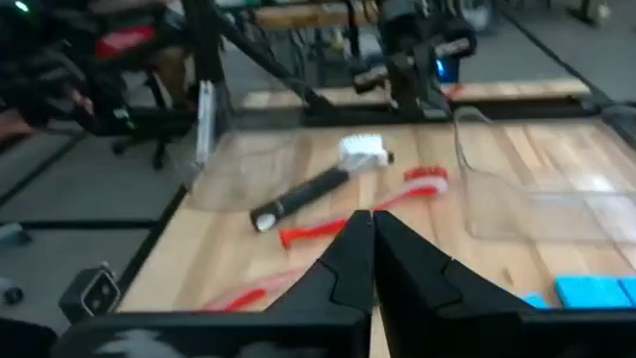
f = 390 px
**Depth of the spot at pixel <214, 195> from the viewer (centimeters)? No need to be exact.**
Around 62 centimeters.

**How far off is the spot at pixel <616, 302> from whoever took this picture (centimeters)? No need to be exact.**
The spot at pixel <616, 302> sits about 37 centimeters away.

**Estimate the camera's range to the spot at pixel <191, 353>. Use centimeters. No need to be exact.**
Roughly 3 centimeters from the viewpoint.

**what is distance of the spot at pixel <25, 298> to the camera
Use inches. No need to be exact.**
It's roughly 63 inches from the lens.

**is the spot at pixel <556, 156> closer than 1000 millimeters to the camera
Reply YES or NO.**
YES.

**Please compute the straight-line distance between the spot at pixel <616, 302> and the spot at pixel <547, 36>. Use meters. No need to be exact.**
Around 3.65 meters.

